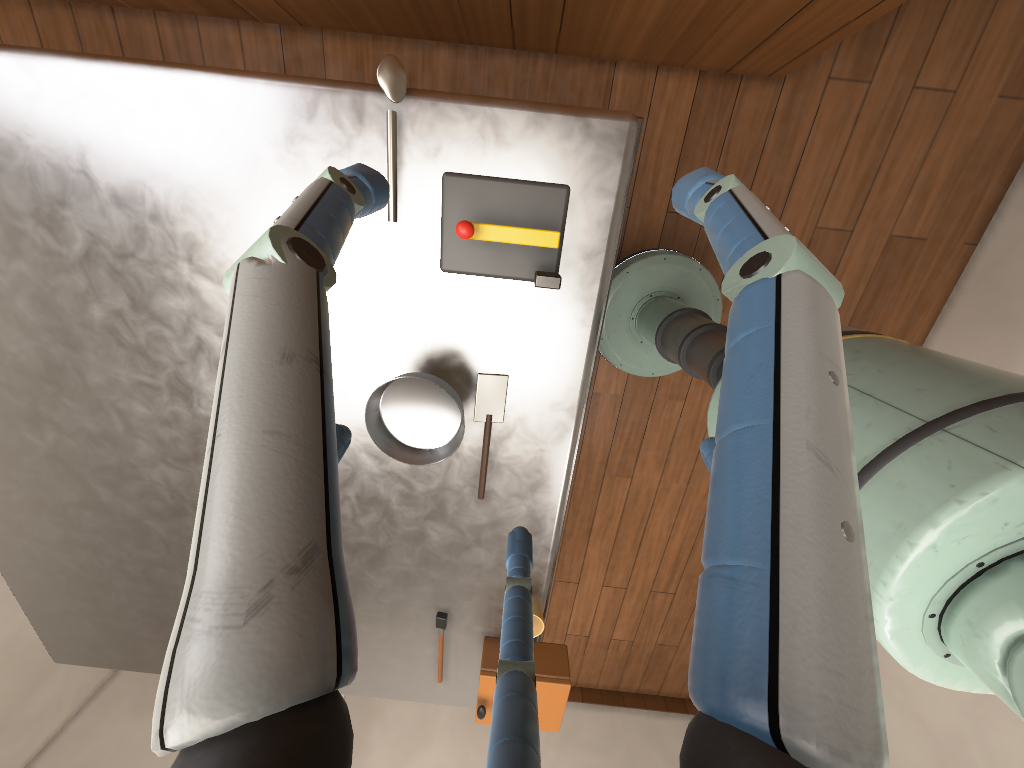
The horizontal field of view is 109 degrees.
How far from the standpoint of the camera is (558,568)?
206.7 centimetres

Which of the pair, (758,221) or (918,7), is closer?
(758,221)

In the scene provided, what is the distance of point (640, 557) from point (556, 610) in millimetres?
630

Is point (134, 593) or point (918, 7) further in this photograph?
point (918, 7)

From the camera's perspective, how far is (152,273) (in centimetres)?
69.0

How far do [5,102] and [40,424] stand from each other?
65.0 centimetres

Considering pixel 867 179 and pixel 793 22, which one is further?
pixel 867 179

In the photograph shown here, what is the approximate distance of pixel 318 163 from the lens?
0.609 meters

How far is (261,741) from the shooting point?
3.0 centimetres

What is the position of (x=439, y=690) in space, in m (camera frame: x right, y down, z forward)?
(-0.229, 0.967, 1.148)

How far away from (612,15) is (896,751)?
9.146 feet

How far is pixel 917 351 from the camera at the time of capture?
1.370ft

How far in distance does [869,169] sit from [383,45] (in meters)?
1.735

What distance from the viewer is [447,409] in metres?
0.684

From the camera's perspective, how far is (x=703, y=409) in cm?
166.1

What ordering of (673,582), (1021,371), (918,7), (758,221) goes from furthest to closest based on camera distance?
(673,582) → (1021,371) → (918,7) → (758,221)

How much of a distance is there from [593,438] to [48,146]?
1.756 metres

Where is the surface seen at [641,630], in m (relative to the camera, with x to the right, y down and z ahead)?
(0.794, 1.512, 2.232)

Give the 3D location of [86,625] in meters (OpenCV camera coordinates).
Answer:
(-1.284, 0.729, 1.098)

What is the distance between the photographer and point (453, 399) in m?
0.628

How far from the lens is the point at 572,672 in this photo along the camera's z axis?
241.3 centimetres

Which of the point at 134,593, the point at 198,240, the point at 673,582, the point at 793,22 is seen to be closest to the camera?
the point at 198,240

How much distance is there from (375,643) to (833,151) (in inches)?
86.82
